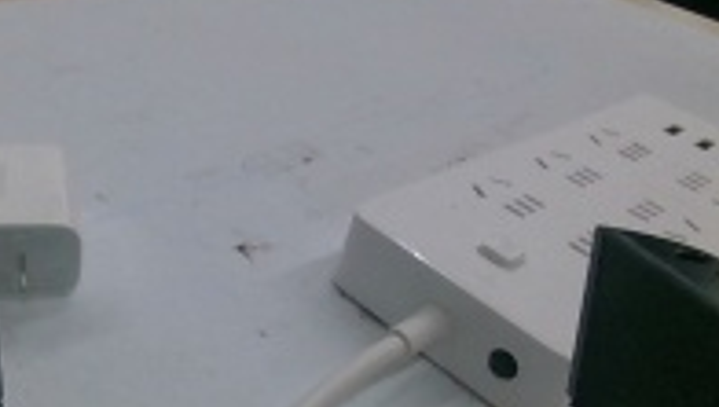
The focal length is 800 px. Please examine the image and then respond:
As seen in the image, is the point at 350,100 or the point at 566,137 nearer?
the point at 566,137

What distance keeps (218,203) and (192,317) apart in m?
0.068

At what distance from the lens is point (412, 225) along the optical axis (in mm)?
258

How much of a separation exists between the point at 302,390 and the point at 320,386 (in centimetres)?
1.7

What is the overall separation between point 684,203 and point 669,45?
0.335 meters

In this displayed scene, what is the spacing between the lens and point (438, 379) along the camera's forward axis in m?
0.243

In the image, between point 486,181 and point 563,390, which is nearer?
point 563,390

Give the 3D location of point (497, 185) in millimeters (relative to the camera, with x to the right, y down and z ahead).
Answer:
(47, -6, 297)

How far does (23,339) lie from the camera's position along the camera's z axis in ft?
0.696

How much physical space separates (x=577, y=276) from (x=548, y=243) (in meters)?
0.018

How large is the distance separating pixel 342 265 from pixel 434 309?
0.038 m

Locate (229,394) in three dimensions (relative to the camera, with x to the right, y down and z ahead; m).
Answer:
(-0.036, 0.053, 0.215)

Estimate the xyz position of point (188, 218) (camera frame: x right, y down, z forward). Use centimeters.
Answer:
(-6.2, 0.5, 28.5)

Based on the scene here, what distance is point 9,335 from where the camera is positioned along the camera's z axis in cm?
21.2

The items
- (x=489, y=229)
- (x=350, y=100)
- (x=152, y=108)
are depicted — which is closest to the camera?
(x=489, y=229)

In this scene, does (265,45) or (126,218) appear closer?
(126,218)

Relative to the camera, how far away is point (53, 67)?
366 millimetres

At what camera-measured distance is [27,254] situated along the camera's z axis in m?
0.217

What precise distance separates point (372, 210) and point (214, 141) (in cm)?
10.9

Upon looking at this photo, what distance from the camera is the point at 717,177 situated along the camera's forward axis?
34.9 cm

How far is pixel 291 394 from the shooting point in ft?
0.729

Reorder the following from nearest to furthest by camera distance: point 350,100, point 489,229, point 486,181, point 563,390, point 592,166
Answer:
point 563,390 → point 489,229 → point 486,181 → point 592,166 → point 350,100

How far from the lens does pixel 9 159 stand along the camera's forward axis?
24.0cm
